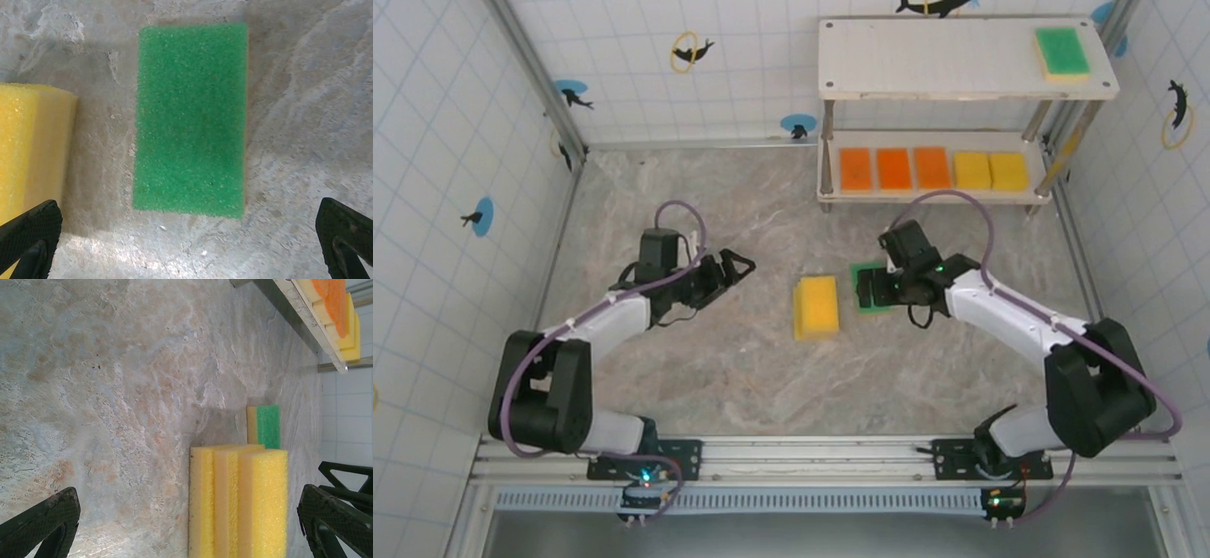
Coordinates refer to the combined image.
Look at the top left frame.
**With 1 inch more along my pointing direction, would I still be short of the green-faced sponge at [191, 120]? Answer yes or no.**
yes

